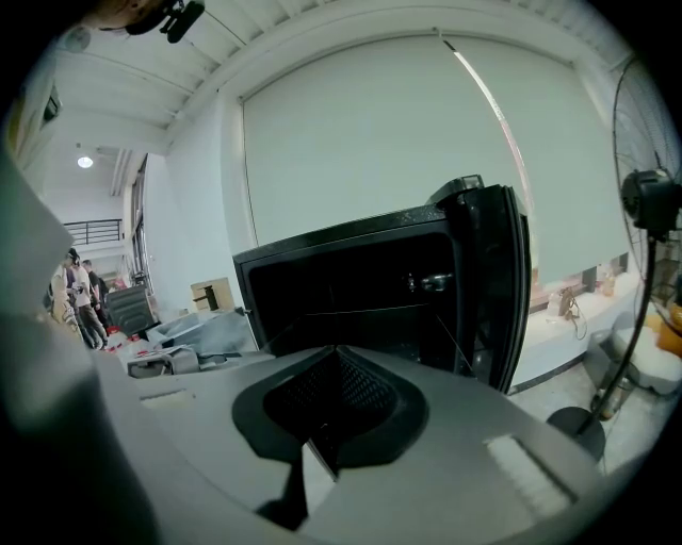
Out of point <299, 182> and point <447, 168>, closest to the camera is point <447, 168>.
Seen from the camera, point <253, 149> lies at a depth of 92.8 centimetres.
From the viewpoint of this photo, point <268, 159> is 90.7 centimetres away.
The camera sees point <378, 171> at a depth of 73.7 centimetres.
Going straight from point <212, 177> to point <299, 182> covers 63.2 centimetres.
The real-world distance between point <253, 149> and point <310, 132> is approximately 47.9 centimetres.
